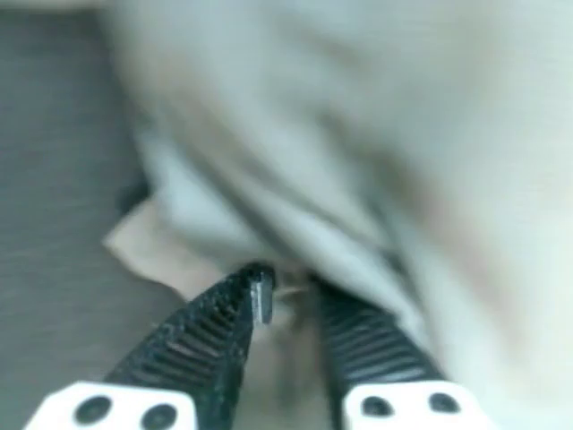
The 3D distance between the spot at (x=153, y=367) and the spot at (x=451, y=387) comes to 7.2 centimeters.
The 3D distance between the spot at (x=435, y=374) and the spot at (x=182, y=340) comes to 6.6 centimeters.
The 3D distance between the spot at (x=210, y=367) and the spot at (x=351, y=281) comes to 4.8 centimeters.
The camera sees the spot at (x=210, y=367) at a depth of 10.3 centimeters.
